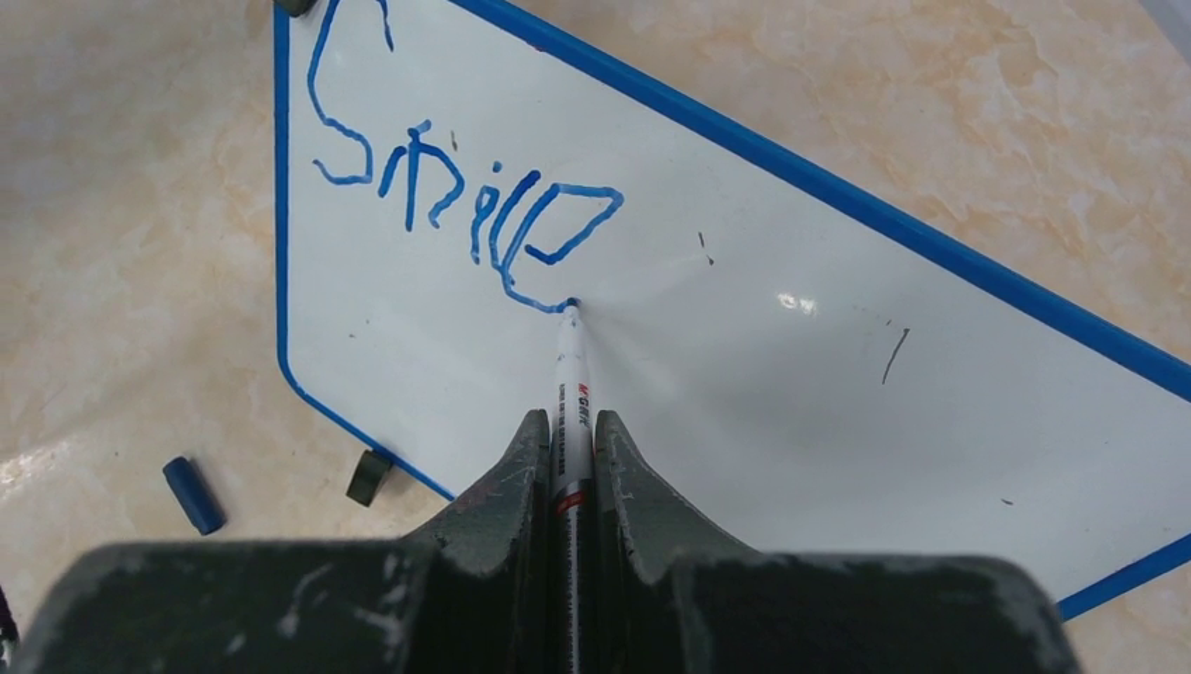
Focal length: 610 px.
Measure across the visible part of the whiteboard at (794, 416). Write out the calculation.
Physical span ≈ 30.4 cm
Endpoints: (277, 145), (1124, 589)
Span in pixels = √((1124 - 277)² + (589 - 145)²) = 956 px
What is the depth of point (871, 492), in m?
0.192
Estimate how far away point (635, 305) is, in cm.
19.5
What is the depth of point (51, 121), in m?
0.351
